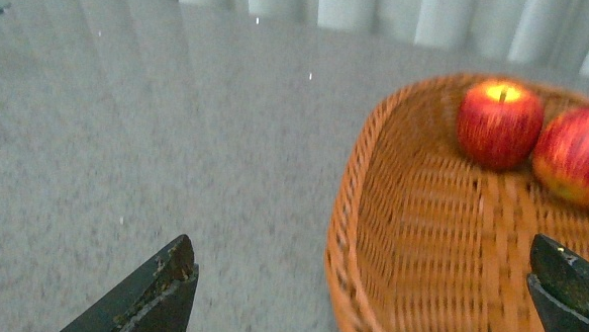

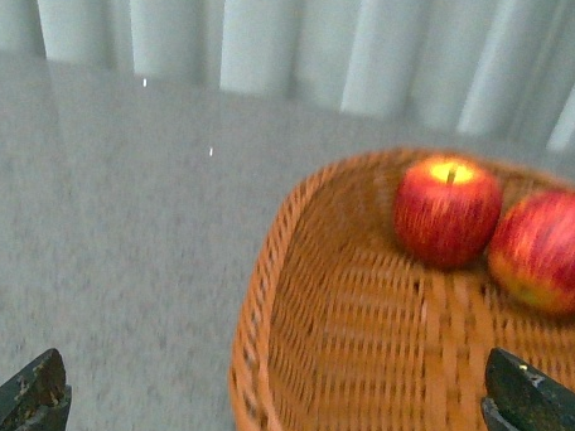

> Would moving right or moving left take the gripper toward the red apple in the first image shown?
right
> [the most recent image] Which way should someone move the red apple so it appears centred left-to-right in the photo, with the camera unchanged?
left
